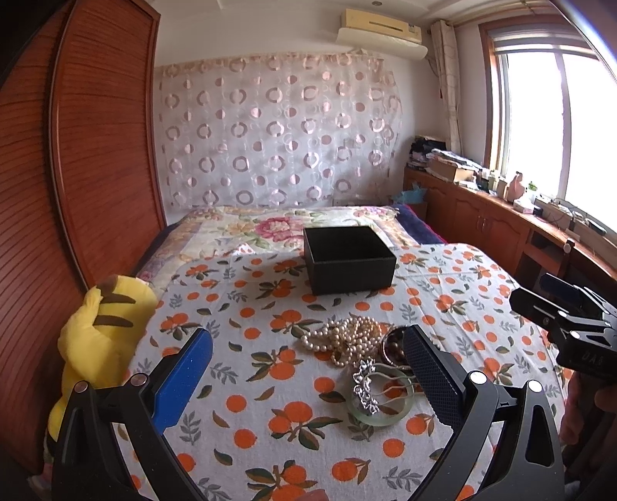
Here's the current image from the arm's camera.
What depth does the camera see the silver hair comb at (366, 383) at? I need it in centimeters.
21.2 centimeters.

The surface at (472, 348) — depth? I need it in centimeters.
24.5 centimeters.

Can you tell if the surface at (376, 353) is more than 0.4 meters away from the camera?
No.

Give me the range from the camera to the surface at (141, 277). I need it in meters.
0.732 meters.

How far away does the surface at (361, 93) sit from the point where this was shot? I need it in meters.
1.742 meters.

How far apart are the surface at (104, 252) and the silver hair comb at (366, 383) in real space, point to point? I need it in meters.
0.964 meters.

